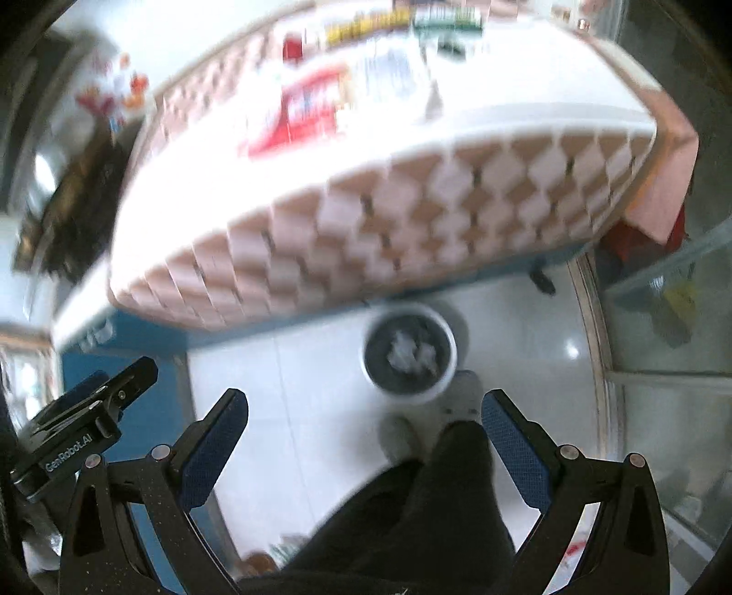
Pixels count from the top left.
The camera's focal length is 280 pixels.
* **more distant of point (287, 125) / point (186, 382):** point (186, 382)
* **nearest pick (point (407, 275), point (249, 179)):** point (249, 179)
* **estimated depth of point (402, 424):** 33.9 inches
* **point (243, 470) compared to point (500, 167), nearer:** point (500, 167)
